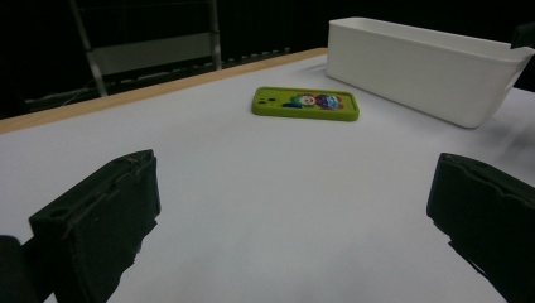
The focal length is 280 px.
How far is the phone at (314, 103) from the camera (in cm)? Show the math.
True size ≈ 15.0 cm
Edges: (253, 100), (357, 106)
Size in the image = √((357 − 253)² + (106 − 100)²) = 104 px
Distance = focal length × true size ÷ size in the image = 280 × 15.0 ÷ 104 = 40.4 cm
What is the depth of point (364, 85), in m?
0.458
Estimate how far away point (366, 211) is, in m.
0.243
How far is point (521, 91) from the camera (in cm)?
48.4
